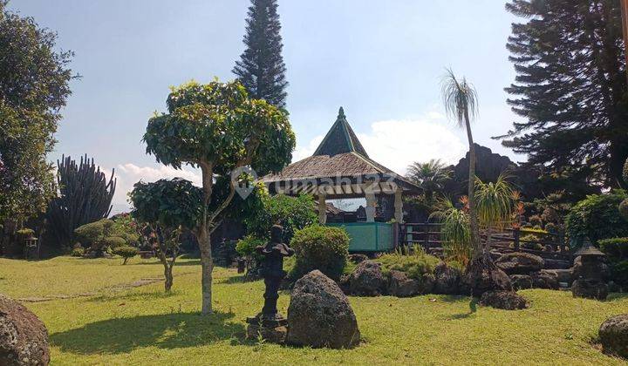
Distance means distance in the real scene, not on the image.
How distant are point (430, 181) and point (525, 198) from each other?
720 cm

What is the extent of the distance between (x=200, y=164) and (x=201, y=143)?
92 centimetres

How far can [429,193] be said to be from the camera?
112ft

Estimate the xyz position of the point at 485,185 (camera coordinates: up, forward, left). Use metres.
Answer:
(-0.05, 10.43, -3.98)

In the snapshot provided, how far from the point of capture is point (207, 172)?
28.8 feet

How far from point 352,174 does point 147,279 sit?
25.0ft

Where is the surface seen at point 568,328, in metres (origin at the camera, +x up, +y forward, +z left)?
(-2.22, 6.87, -3.89)

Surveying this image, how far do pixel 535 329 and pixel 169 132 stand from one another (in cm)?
673

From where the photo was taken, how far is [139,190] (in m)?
8.20

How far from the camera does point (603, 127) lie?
19.0 meters

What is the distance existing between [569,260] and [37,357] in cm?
1248

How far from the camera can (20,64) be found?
45.4 feet

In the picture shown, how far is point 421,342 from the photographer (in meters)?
6.35

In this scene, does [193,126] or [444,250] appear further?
[444,250]

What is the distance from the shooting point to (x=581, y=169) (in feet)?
65.7

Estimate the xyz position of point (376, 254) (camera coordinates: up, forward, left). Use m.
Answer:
(-2.27, 14.18, -1.97)

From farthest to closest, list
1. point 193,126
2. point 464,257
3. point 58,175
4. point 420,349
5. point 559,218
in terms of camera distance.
point 58,175, point 559,218, point 464,257, point 193,126, point 420,349

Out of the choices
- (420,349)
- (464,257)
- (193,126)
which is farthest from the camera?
(464,257)

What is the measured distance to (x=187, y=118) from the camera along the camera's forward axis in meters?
7.70

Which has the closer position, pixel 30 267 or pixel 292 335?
pixel 292 335

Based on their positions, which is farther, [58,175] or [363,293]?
[58,175]

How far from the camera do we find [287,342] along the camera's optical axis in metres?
6.15

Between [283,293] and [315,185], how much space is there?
587 centimetres
